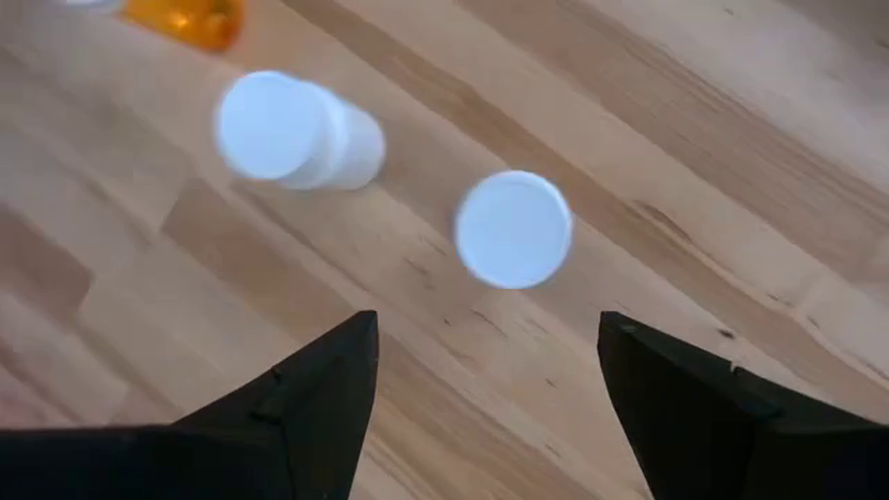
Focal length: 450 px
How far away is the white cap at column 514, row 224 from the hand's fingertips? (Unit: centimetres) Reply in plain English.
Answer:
4 cm in a straight line.
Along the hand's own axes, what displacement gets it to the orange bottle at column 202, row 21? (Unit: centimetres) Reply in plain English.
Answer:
Move 12 cm to the left, 8 cm up and 12 cm forward.
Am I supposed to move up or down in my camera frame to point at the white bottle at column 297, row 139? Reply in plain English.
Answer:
Shift up.
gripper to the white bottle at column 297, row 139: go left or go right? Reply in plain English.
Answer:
I'm going with left.
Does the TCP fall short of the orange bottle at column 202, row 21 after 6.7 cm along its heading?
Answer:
Yes
